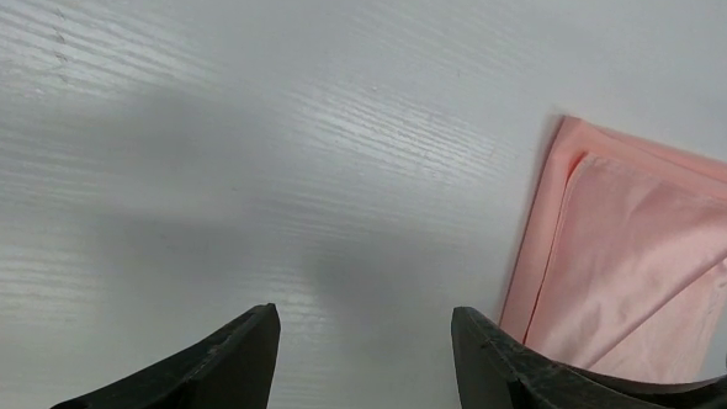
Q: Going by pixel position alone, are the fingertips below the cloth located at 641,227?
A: yes
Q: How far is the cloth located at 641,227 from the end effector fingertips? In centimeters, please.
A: about 28.6 centimeters
